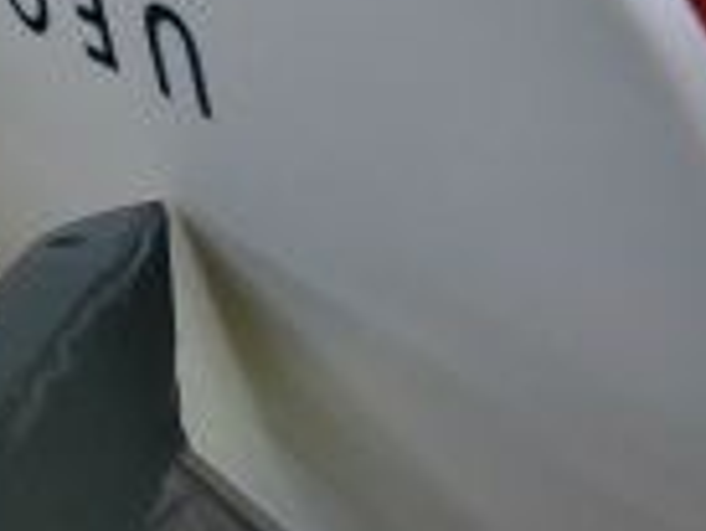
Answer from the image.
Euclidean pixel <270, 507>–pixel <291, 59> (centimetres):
7
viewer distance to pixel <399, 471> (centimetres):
10
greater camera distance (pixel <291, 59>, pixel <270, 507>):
pixel <270, 507>
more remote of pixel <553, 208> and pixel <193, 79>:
pixel <193, 79>
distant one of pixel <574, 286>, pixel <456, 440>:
pixel <456, 440>
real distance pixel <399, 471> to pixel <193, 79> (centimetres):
4
